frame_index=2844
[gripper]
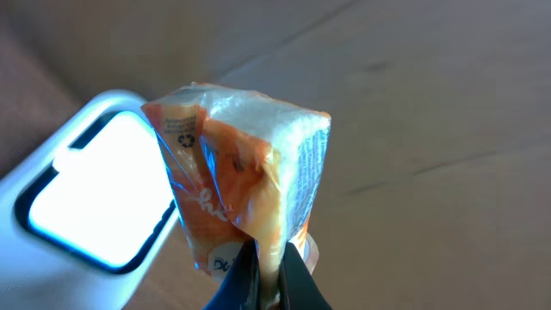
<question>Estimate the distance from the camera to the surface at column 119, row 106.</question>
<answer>About 16 cm.</answer>
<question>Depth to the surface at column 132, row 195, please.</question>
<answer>About 16 cm.</answer>
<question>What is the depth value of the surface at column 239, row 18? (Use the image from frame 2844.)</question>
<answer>About 19 cm.</answer>
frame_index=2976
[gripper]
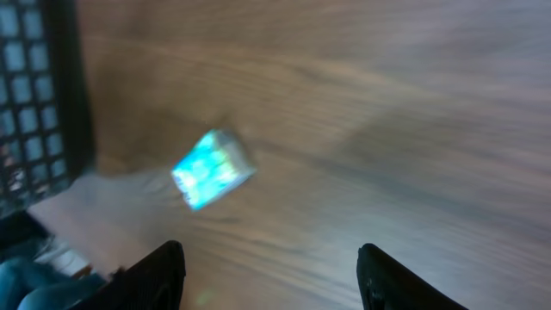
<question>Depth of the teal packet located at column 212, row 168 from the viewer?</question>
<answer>About 25 cm.</answer>
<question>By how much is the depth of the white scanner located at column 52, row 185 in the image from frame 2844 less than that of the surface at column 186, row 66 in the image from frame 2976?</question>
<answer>14 cm.</answer>
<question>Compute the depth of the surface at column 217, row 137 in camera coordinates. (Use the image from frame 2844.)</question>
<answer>About 8 cm.</answer>
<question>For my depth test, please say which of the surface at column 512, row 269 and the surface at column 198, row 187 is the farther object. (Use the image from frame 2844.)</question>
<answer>The surface at column 512, row 269.</answer>
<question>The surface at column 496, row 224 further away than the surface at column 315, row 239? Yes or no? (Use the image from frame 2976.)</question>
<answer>No.</answer>
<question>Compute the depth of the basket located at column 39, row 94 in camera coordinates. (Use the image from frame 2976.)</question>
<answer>About 34 cm.</answer>
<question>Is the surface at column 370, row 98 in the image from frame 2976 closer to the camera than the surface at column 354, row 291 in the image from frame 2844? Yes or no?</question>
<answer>Yes.</answer>
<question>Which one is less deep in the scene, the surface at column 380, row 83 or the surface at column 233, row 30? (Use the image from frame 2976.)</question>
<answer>The surface at column 380, row 83.</answer>
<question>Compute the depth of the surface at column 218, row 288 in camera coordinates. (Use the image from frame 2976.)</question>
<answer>About 33 cm.</answer>
